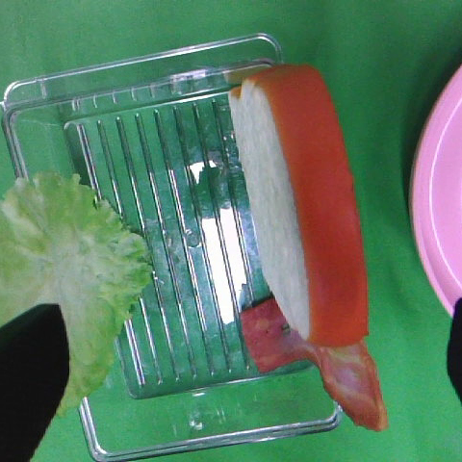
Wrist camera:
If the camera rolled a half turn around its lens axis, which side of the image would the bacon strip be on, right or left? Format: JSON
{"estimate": "left"}
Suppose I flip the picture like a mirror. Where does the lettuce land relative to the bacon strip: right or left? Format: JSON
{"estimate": "right"}
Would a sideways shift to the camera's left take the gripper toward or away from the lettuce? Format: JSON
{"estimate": "toward"}
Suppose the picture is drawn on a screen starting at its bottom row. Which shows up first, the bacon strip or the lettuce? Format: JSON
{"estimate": "the bacon strip"}
